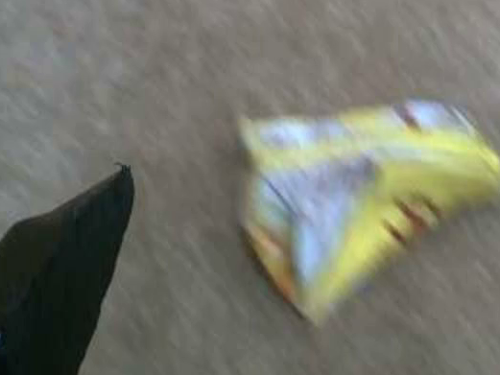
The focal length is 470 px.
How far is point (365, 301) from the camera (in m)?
0.187
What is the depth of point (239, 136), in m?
0.215
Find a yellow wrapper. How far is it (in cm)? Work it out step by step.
Pixel: (361, 198)
Endpoints: (250, 242), (447, 105)
Apparent span = √((447 − 250)² + (242 − 105)²) = 240 px
Physical span ≈ 9.6 cm
Depth = focal length × physical span ÷ apparent span = 470 × 9.6 ÷ 240 = 18.8 cm
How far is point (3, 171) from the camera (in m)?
0.227
